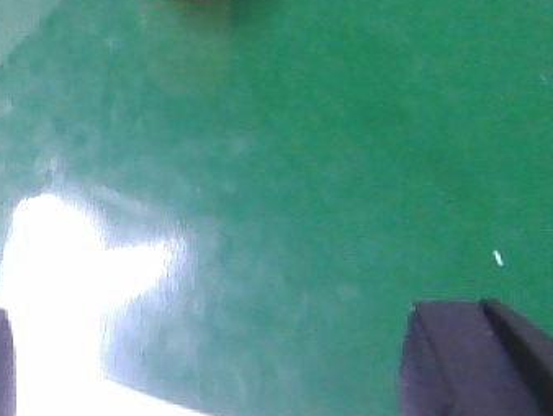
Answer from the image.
Quick one: depth of the surface at 393,92?
[A] 7 cm
[B] 15 cm
[C] 31 cm
C
How long would a straight line from the surface at 166,228 to the surface at 164,177 be?
[A] 10 cm
[B] 2 cm
[C] 6 cm
[D] 3 cm
B
How much distance lies between the surface at 51,338 and the surface at 123,161, point to point?
[A] 7 cm
[B] 12 cm
A
